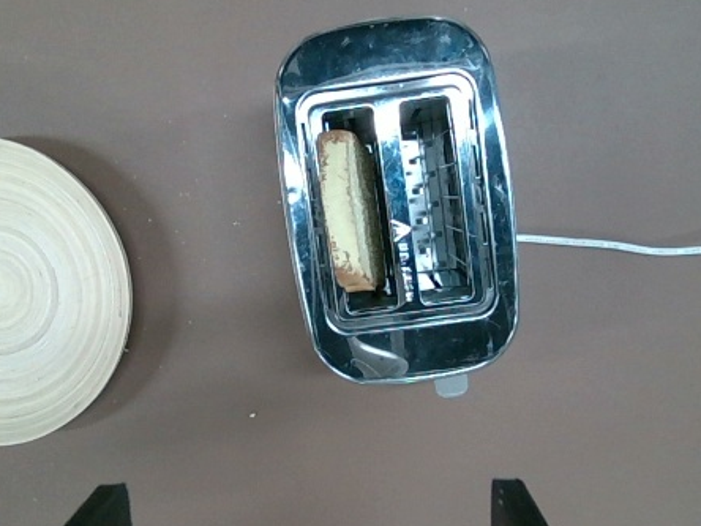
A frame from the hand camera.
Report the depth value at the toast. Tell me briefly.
Roughly 385mm from the viewpoint.

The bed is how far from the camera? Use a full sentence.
I can't answer that: there isn't a bed in the photo.

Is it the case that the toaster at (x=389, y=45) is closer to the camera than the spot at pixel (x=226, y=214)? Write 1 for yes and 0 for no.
1

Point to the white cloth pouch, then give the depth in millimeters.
I don't see any white cloth pouch in this image.

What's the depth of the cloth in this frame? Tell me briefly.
This photo doesn't show any cloth.

